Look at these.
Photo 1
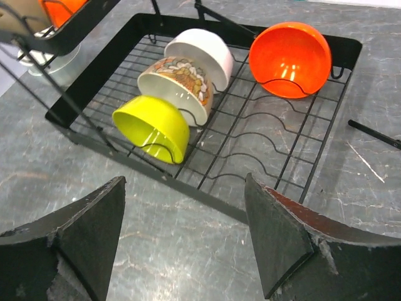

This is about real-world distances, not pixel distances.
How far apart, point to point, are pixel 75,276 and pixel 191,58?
33.7 centimeters.

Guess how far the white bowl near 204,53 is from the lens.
37.9 centimeters.

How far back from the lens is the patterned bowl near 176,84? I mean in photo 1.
34.2 centimeters.

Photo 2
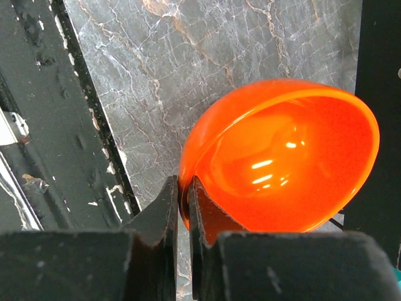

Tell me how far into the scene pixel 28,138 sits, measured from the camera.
16.1 centimeters.

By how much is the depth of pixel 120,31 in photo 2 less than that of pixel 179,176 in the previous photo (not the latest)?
23.8 centimeters.

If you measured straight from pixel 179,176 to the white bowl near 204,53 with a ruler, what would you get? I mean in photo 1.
18.0 centimeters.

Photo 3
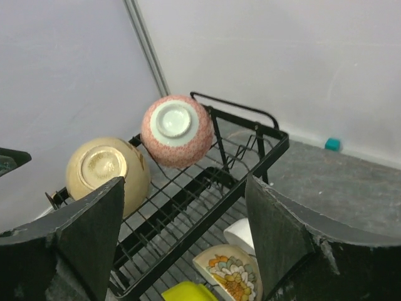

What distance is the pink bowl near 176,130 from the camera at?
37.2 centimeters.

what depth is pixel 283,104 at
67.9 centimeters.

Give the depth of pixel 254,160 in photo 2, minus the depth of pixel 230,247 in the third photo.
-21.7 centimeters.

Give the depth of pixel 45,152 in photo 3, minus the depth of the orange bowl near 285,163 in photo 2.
55.7 centimeters.

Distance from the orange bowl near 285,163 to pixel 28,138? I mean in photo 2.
16.6 centimeters.

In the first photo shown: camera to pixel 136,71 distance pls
54.5 centimeters.

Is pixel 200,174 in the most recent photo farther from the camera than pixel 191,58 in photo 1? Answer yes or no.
Yes.

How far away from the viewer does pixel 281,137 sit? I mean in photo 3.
34.1 centimeters.

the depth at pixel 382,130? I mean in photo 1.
37.4 centimeters.

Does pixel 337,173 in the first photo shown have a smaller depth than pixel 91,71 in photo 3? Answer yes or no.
Yes.

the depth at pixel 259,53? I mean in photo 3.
63.2 centimeters.

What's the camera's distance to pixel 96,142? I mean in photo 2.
17.7 centimeters.

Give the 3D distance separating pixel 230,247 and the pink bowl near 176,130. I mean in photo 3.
18.8 centimeters.

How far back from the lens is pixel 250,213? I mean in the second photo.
18.2 centimeters.

